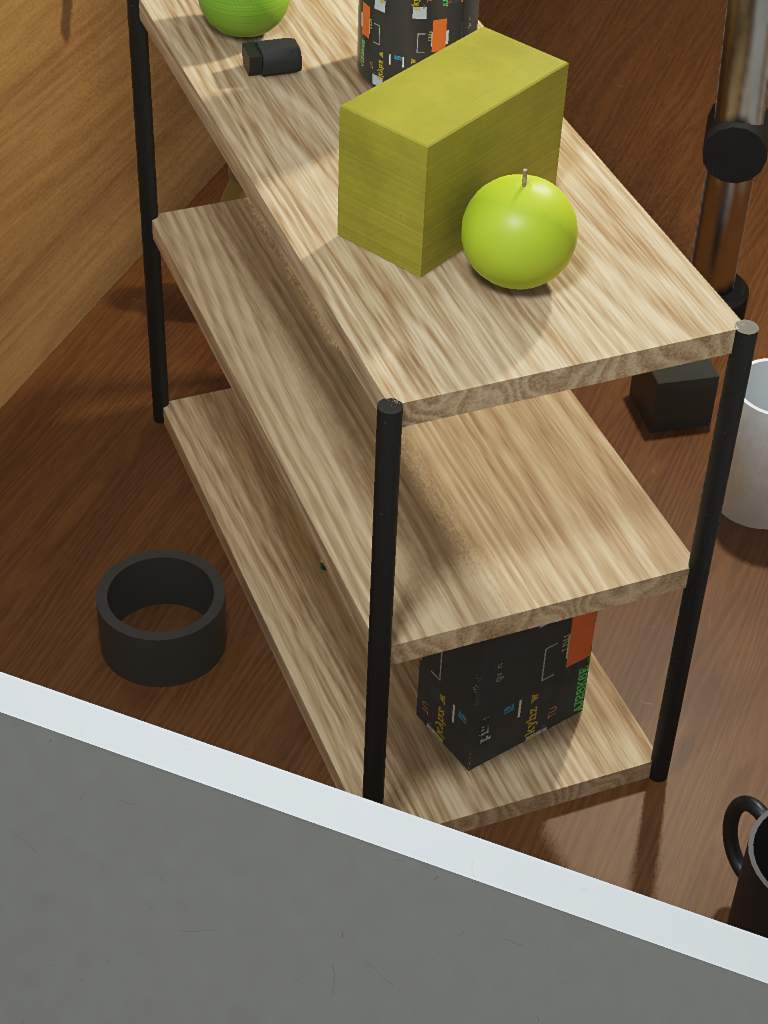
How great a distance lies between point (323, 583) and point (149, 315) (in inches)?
10.44

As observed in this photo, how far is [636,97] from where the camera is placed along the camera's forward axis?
1.99m

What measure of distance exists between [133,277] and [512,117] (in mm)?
718

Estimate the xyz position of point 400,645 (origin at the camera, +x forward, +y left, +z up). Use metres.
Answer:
(1.110, -0.010, -0.078)

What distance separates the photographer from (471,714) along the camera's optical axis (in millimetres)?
1239

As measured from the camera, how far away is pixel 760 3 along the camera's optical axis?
1.48 m

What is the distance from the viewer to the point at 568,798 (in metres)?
1.28

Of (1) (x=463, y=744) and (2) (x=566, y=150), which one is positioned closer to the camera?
(2) (x=566, y=150)

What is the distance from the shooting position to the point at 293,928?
0.82 m

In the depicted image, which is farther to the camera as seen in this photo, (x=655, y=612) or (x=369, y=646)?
(x=655, y=612)

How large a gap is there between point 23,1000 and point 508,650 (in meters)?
0.40

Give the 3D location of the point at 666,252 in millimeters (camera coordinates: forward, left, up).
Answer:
(1096, -164, 151)

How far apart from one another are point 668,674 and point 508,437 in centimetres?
18.7

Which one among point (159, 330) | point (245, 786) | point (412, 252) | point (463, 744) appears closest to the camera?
point (245, 786)

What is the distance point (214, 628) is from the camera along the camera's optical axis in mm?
1338

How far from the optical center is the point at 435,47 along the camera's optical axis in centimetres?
118.9

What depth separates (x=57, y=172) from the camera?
5.476 ft
